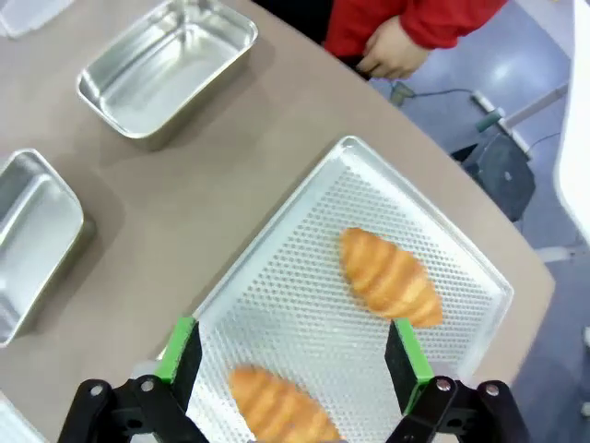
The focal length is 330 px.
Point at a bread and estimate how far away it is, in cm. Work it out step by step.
Position in the image: (385, 276)
Edges: (374, 312), (405, 251)
Size in the image = √((405 - 374)² + (312 - 251)²) = 68 px
Actual size ≈ 6.8 cm
Distance = focal length × actual size / size in the image = 330 × 6.8 / 68 = 33.0 cm
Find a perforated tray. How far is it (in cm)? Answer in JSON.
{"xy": [283, 313], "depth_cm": 33.2}
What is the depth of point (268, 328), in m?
0.326
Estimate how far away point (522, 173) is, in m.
1.024
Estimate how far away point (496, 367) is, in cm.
36.8
